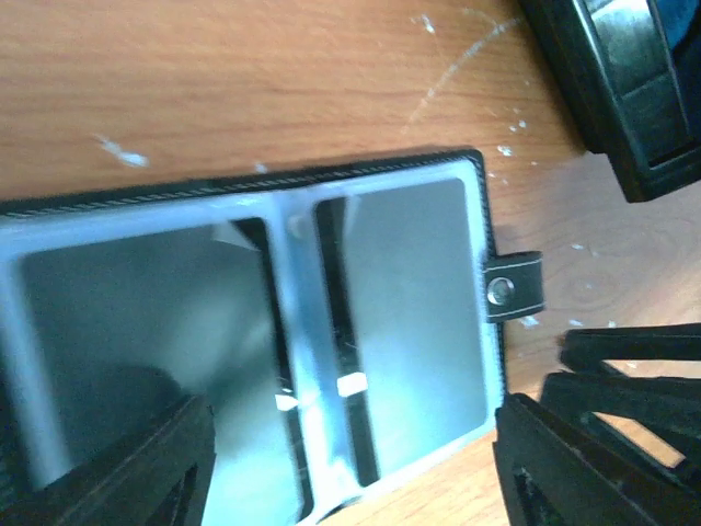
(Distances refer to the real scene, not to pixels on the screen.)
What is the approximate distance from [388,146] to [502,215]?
0.059 meters

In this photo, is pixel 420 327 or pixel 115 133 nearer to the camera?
pixel 115 133

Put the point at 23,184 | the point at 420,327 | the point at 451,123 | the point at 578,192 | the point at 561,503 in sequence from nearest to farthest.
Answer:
the point at 561,503
the point at 23,184
the point at 420,327
the point at 451,123
the point at 578,192

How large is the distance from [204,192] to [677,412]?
13.7 centimetres

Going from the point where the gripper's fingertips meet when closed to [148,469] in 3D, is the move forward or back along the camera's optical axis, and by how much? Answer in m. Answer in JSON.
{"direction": "back", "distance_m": 0.024}

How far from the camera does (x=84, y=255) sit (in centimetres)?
8.7

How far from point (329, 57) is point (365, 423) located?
10.9cm

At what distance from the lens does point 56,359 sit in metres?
0.085

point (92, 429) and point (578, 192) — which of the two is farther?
point (578, 192)

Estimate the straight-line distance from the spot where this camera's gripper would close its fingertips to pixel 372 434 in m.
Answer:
0.036

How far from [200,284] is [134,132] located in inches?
1.58

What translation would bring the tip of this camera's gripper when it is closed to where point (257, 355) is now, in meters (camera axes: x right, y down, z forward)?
(-0.024, -0.012, 0.013)

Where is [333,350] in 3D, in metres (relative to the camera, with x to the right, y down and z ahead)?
(-0.004, 0.024, 0.119)

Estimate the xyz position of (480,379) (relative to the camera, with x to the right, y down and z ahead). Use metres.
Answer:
(0.046, 0.040, 0.147)

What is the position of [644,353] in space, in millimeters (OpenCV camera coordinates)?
(106, 32, 151)

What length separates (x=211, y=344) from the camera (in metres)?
0.102

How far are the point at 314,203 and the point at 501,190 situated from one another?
3.50 inches

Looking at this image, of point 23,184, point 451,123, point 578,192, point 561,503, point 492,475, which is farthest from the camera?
point 578,192

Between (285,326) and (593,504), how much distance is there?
0.243 ft

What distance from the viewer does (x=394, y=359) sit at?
12.9 centimetres

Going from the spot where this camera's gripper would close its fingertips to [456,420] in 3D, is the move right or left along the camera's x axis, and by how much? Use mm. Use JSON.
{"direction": "right", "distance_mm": 35}

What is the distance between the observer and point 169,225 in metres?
0.096

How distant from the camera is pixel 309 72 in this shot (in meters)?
0.124

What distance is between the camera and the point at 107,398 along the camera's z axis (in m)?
0.091

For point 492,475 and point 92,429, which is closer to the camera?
point 92,429

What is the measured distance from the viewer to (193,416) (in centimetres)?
9.0

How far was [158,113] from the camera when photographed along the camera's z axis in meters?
0.104
